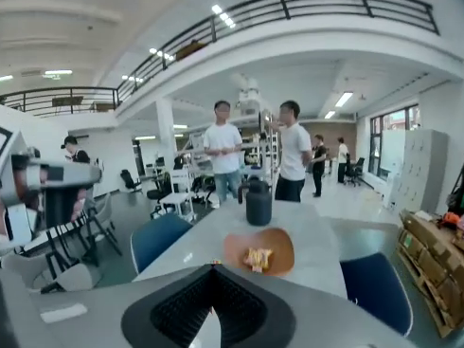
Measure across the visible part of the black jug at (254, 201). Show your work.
Physical span ~ 23.2 cm
Endpoints: (254, 179), (254, 225)
Span in the image = 225 - 179 = 46 px
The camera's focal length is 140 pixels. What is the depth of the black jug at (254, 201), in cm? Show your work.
Depth = focal length * physical span / span in the image = 140 * 23.2 / 46 = 70.6 cm
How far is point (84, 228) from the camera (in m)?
1.425
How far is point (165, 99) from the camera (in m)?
2.667
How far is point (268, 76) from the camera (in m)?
2.388
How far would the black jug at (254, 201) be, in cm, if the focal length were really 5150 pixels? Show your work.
Depth = focal length * physical span / span in the image = 5150 * 23.2 / 46 = 2597.4 cm
